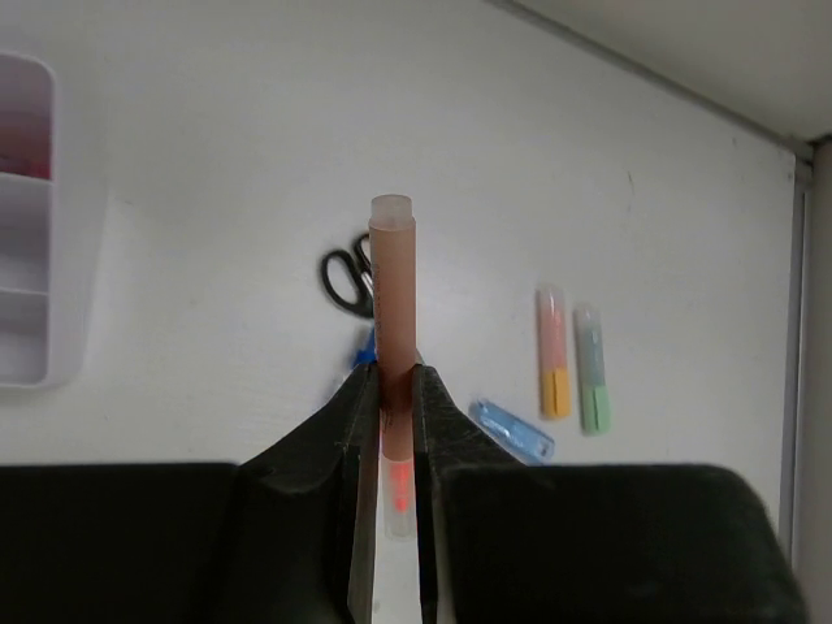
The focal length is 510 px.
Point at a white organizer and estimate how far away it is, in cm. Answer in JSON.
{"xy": [53, 211], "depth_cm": 23.7}
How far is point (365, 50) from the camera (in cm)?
42.7
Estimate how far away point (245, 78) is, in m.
0.386
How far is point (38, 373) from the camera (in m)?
0.318
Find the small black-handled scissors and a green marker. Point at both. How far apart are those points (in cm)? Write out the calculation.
Small black-handled scissors: at (356, 263), depth ≈ 40.2 cm
Green marker: at (596, 419), depth ≈ 46.7 cm
Difference in the image plane ≈ 25.2 cm
Depth difference = 46.7 − 40.2 = 6.5 cm
Total distance = √(difference in the image plane² + depth difference²) = √(25.2² + 6.5²) = 26.0 cm
